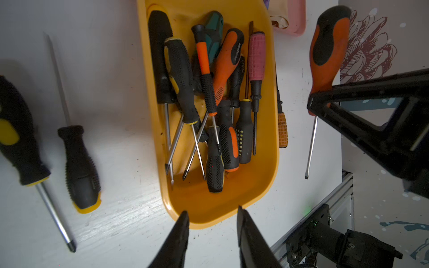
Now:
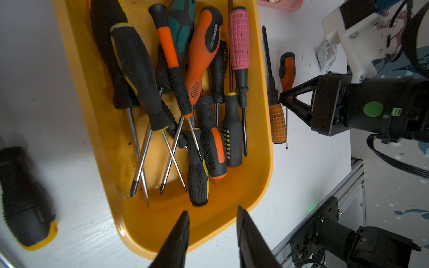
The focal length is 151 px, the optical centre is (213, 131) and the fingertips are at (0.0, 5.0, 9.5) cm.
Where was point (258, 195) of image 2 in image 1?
[263, 190]
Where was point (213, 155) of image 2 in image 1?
[229, 150]
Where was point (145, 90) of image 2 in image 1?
[185, 89]
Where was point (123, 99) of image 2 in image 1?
[163, 95]
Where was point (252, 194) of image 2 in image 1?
[258, 188]
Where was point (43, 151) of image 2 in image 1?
[95, 133]
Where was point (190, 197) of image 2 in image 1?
[208, 184]
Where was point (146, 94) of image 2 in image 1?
[185, 93]
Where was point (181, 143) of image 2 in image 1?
[203, 138]
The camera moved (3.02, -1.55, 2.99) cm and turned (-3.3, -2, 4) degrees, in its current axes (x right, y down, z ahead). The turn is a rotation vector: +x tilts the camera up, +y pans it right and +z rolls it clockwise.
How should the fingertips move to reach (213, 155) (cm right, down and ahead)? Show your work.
In image 1: (229, 150)
Lens distortion: small
Without the rotation = (229, 150) rotated by (3.3, 2, -4) degrees = (235, 140)
Parallax in x = 235 − 213 = 22 px
Pixels from centre = 235 − 213 = 22 px
Depth = (focal length × move right − pixels from centre × move ahead) / parallax = (151 × 3.02 − 22 × 2.99) / 22 = (456.02 − 65.78) / 22 = 390.24 / 22 = 17.7 cm
Right of the camera ≈ 0.1 cm
Down from the camera ≈ 2.7 cm
Offset = (right, down, depth) − fingertips = (0.1, 2.7, 17.7) − (0.0, 5.0, 9.5) = (0.1, -2.3, 8.2) cm
If I closed now, would that point be between the fingertips? no
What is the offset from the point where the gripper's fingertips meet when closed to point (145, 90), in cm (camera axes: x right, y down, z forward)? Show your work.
In image 1: (185, 89)
Lens distortion: small
Without the rotation = (185, 89) rotated by (3.3, 2, -4) degrees = (187, 82)
Parallax in x = 187 − 145 = 42 px
Pixels from centre = 187 − 213 = -26 px
Depth = (focal length × move right − pixels from centre × move ahead) / parallax = (151 × 3.02 − (-26) × 2.99) / 42 = (456.02 − (-77.74)) / 42 = 533.76 / 42 = 12.7 cm
Right of the camera ≈ -5.8 cm
Down from the camera ≈ -3.3 cm
Offset = (right, down, depth) − fingertips = (-5.8, -3.3, 12.7) − (0.0, 5.0, 9.5) = (-5.8, -8.3, 3.2) cm
If I closed now, would that point be between the fingertips? no
